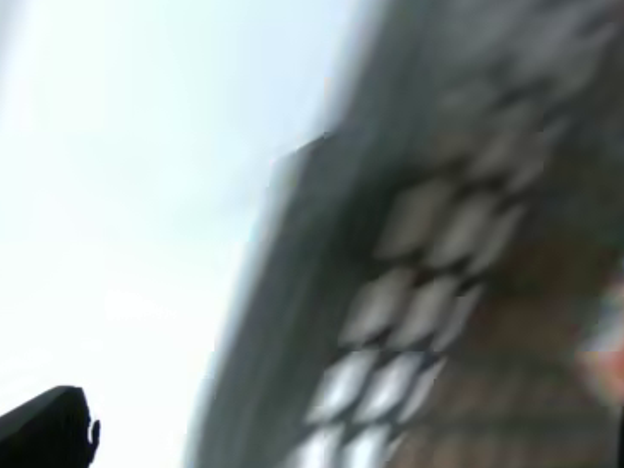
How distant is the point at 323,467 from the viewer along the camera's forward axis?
225 mm

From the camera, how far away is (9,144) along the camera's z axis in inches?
11.21

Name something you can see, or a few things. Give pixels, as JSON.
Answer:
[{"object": "lattice wall", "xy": [410, 307]}]

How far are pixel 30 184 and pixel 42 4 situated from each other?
0.294 feet

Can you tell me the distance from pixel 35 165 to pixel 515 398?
0.259m

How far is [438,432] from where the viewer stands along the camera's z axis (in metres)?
0.239

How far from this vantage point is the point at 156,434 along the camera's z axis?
33.6 cm

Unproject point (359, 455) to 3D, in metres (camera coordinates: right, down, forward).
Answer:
(0.020, 0.091, 0.231)

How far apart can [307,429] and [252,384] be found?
2.9 cm

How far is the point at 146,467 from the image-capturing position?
1.133 ft

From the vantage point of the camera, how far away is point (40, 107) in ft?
0.923

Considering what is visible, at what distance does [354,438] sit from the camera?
0.229 meters

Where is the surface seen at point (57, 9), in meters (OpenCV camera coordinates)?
(-0.122, -0.108, 0.266)

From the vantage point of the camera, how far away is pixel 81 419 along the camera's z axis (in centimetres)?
9.8
